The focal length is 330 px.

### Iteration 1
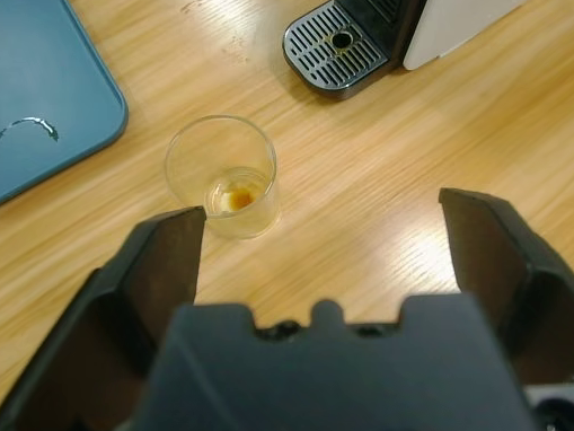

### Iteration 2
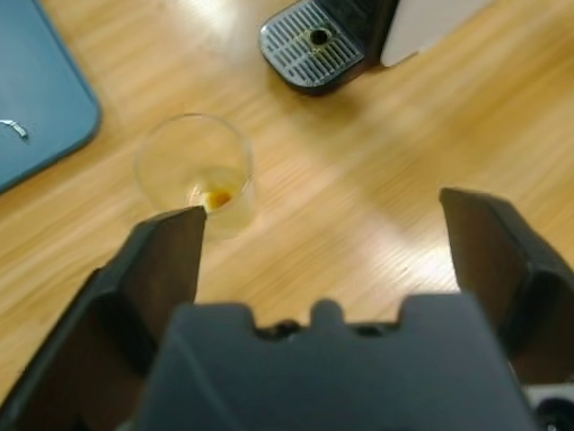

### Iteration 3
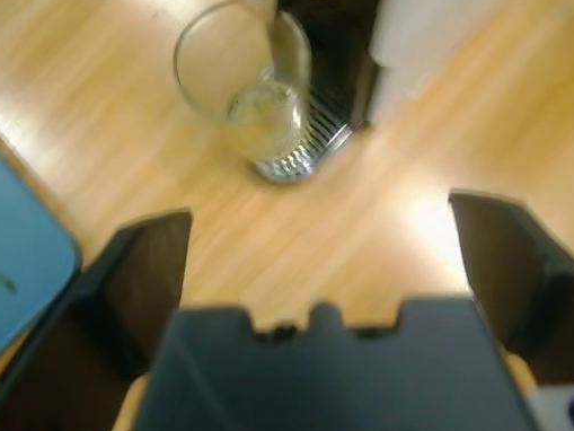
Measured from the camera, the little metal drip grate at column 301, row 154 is 26.6 cm away.
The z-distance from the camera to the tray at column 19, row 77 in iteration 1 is 34.0 cm.
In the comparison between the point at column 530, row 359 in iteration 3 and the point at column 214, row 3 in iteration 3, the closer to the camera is the point at column 530, row 359 in iteration 3.
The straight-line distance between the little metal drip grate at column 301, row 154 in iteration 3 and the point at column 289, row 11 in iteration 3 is 9.8 cm.
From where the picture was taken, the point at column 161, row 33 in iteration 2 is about 34.5 cm away.
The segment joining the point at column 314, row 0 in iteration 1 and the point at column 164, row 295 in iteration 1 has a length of 36.4 cm.
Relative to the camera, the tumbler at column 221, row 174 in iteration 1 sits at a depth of 30.8 cm.
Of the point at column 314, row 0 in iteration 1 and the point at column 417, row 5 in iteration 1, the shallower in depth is the point at column 417, row 5 in iteration 1.
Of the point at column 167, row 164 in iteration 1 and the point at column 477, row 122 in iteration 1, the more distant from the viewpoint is the point at column 477, row 122 in iteration 1.
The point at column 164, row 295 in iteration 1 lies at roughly 9.7 cm from the camera.
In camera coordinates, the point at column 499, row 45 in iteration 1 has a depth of 33.8 cm.
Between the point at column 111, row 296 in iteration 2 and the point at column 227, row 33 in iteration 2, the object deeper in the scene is the point at column 227, row 33 in iteration 2.
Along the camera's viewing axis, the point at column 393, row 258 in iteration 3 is 27.0 cm out.
